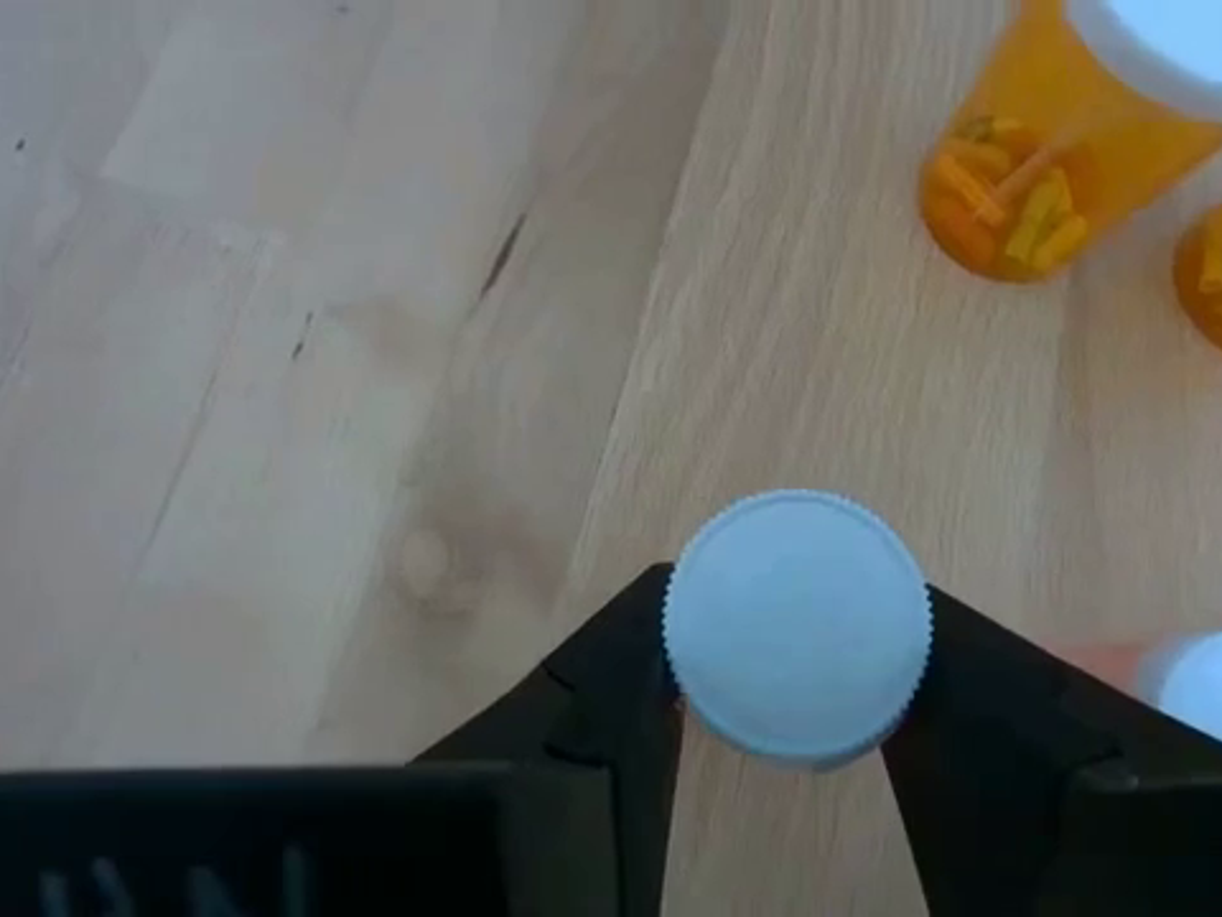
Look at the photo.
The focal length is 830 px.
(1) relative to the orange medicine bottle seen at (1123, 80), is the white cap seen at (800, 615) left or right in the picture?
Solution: left
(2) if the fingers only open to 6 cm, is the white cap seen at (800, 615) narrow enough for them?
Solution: yes
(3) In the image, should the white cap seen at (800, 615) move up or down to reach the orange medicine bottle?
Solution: up
